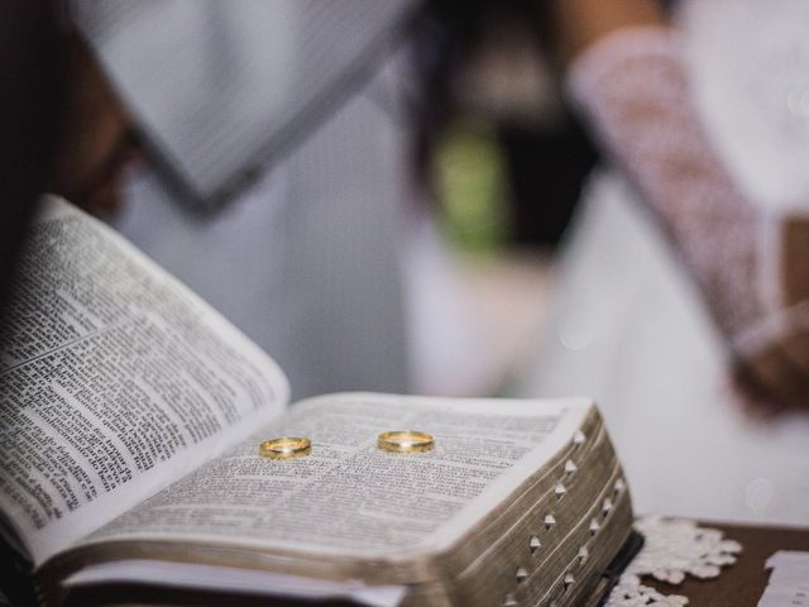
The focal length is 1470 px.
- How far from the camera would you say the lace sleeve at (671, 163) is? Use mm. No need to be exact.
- 1107 mm.
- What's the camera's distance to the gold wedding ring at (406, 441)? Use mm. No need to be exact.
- 517 mm.
